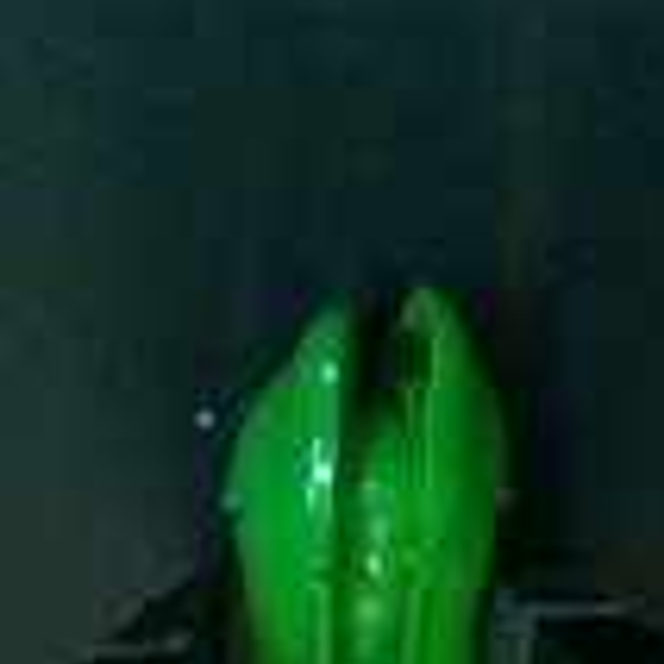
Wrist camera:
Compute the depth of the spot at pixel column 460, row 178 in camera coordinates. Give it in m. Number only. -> 0.132
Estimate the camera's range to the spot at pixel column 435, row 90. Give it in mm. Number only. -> 130
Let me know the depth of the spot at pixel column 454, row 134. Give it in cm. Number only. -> 13.1
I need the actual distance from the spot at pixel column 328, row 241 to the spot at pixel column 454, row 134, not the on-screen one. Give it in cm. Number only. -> 1.9
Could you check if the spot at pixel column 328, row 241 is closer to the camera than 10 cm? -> No
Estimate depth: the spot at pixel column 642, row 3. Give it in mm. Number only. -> 125
